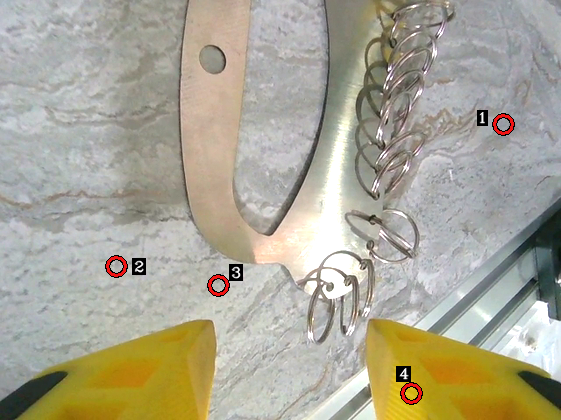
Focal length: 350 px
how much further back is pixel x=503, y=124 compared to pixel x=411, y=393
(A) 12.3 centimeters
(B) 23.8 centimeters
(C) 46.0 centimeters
(A) 12.3 centimeters
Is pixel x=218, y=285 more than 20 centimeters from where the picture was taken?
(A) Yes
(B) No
(B) No
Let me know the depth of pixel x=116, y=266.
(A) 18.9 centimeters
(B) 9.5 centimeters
(B) 9.5 centimeters
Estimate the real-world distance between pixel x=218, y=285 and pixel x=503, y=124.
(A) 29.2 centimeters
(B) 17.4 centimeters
(B) 17.4 centimeters
